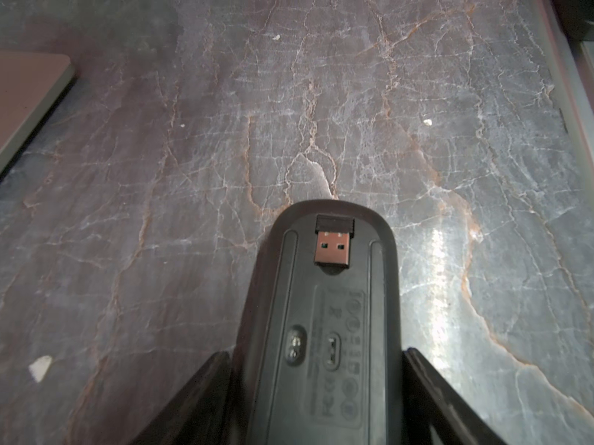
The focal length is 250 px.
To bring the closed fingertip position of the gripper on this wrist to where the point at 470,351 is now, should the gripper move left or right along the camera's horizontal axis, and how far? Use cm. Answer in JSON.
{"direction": "right", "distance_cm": 6.1}

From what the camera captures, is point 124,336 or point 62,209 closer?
point 124,336

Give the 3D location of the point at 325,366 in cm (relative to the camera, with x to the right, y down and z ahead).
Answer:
(0.9, 4.1, 7.6)

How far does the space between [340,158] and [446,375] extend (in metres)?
0.104

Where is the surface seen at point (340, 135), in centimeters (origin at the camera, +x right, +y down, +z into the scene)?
(2.6, -4.7, 14.3)

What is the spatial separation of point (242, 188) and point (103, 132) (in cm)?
9.9

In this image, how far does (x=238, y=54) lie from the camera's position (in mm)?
180

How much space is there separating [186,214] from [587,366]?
181 mm

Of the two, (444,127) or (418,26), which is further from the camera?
(418,26)

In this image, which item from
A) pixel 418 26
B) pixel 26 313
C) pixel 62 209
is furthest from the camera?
pixel 418 26

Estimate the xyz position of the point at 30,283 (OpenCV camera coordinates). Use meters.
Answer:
(-0.124, 0.026, 0.126)

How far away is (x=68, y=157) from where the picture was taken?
0.156 m

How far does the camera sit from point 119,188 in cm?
14.3

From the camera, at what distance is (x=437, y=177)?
0.126 metres

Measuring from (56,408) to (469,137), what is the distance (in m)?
0.221

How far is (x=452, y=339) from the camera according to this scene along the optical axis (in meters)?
0.096

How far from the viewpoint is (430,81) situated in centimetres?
15.3

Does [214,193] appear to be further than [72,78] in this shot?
No

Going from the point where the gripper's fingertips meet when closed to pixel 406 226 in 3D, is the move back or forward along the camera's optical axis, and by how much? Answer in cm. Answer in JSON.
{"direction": "forward", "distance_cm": 2.1}

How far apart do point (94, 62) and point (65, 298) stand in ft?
0.532

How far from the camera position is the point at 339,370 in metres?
0.075

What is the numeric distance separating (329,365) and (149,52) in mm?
227

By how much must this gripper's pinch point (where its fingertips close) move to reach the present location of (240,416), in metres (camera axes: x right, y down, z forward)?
(-0.024, 0.003, -0.020)

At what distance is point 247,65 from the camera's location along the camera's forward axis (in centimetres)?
17.5

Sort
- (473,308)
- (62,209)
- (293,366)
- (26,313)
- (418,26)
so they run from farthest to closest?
1. (418,26)
2. (62,209)
3. (26,313)
4. (473,308)
5. (293,366)

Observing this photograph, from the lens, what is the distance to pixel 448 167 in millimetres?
127

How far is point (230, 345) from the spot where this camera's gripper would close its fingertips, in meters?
0.036
